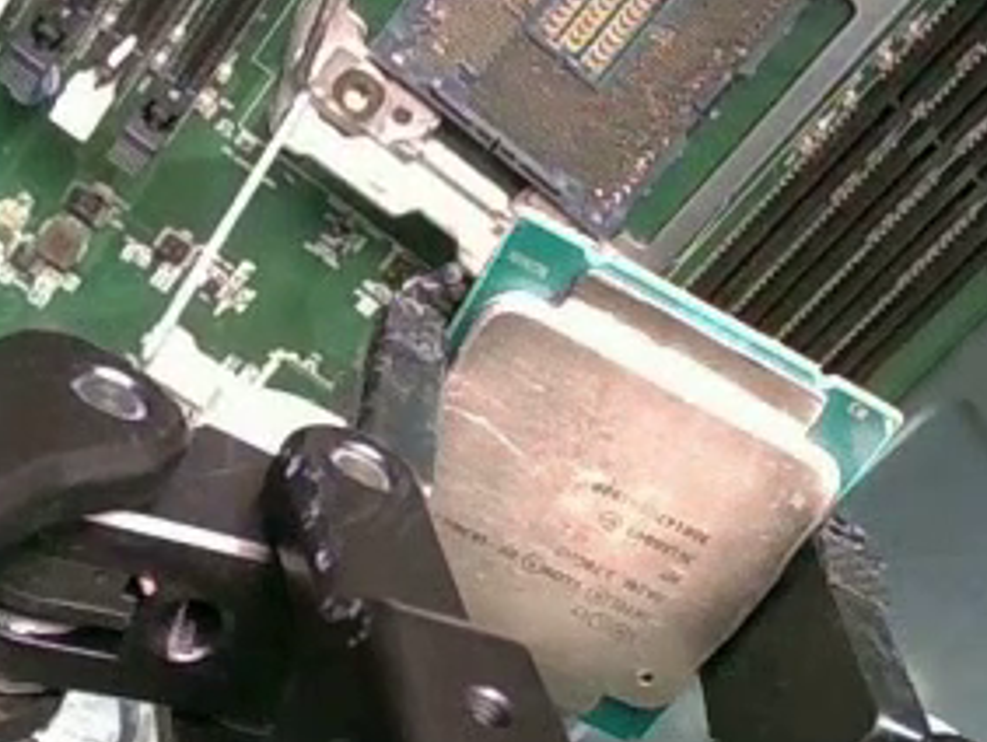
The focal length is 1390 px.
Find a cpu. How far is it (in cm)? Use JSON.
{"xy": [628, 481], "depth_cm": 14.3}
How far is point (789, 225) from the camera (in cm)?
24.3
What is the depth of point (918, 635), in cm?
22.5
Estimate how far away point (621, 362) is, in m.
0.138
